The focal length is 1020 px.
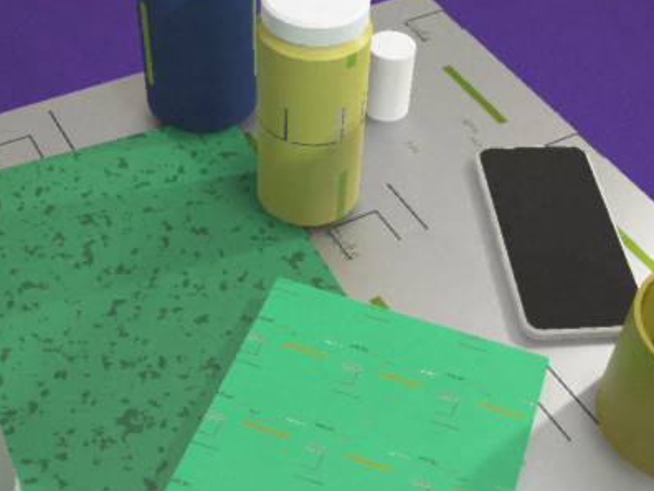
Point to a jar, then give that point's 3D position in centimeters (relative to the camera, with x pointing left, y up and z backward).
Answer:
(195, 2), at (7.7, 14.2, -60.2)

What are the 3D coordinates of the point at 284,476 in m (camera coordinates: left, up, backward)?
(0.020, -0.112, -0.493)

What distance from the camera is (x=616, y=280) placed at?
59.5 centimetres

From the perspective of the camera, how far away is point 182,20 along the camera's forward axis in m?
0.611

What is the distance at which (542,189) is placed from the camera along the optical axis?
0.647 meters

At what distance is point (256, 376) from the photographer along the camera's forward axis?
1.750ft

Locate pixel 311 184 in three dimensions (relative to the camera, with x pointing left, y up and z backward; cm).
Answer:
(0.9, 3.5, -59.3)

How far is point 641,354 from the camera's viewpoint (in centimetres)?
47.8

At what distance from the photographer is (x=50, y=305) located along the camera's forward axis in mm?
575

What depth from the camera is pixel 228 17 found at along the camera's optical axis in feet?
2.026

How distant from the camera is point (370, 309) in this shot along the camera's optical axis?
1.863ft
